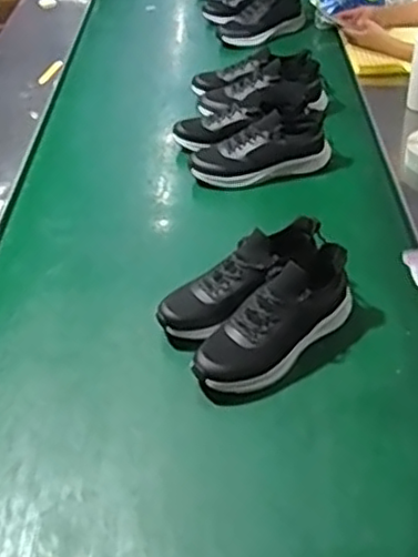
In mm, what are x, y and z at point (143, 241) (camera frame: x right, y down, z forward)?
(-130, -75, 1425)

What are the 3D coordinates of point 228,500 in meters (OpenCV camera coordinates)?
(0.026, 0.281, 0.935)

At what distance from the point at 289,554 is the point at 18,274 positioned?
2.321 ft

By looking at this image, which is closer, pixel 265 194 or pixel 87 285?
pixel 87 285

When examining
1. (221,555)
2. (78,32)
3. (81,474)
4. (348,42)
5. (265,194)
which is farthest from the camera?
(78,32)

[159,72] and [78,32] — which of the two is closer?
[159,72]

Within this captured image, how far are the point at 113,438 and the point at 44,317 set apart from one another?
0.973ft

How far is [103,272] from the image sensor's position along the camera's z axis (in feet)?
4.399

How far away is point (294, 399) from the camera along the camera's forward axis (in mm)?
1053

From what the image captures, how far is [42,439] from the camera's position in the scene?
1.029 metres

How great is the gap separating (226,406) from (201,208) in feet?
1.790

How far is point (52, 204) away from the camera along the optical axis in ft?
4.908

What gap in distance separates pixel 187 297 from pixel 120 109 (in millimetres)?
824

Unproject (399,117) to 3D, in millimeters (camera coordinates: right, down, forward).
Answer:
(477, -403, 1762)

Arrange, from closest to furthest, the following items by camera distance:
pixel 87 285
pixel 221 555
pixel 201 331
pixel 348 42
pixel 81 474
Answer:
1. pixel 221 555
2. pixel 81 474
3. pixel 201 331
4. pixel 87 285
5. pixel 348 42

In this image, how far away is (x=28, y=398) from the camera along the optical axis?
1090mm

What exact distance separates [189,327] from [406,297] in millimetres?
360

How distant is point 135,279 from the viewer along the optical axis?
1.325m

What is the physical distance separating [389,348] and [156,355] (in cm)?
36.1

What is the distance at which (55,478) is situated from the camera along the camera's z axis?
981 millimetres

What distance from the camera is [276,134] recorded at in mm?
1465

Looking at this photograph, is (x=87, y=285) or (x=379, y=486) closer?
(x=379, y=486)

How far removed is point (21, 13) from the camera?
2.363 m
